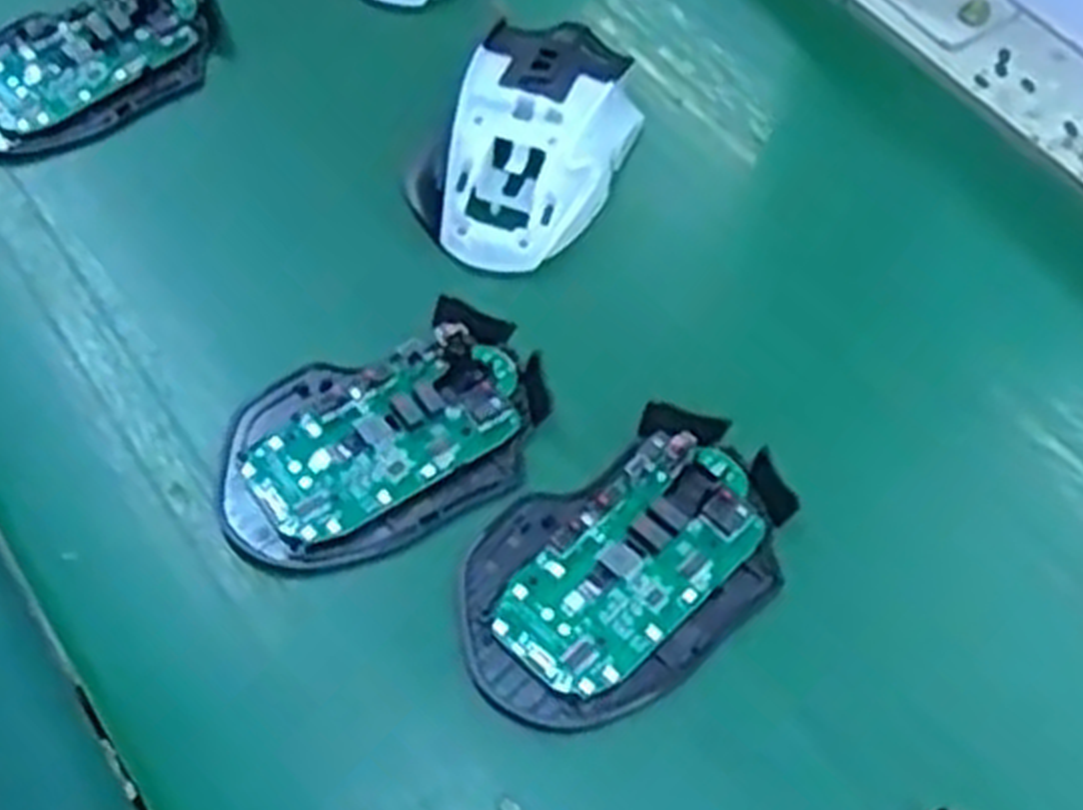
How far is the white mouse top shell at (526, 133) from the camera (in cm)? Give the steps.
Edges: (587, 26), (466, 268)
Actual size ≈ 10.1 cm
Size in the image = √((587 - 466)² + (268 - 26)²) = 271 px
Focal length ≈ 1260 px
Depth = focal length × actual size / size in the image = 1260 × 10.1 / 271 = 47.0 cm
